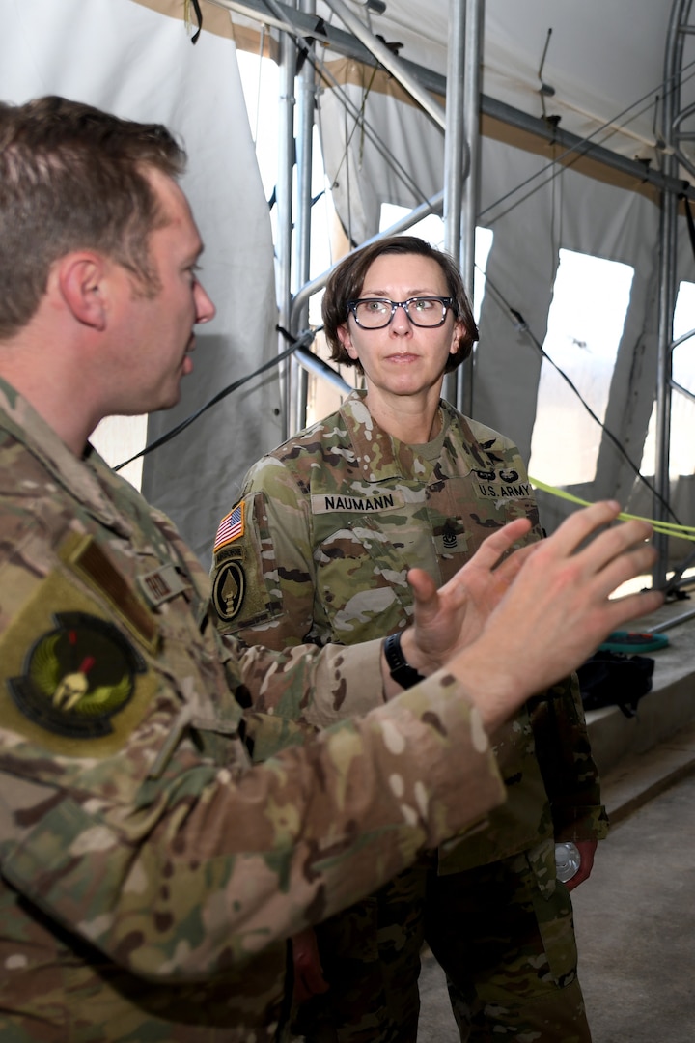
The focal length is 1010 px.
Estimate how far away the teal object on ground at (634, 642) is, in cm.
544.5
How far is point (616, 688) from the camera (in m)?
4.426
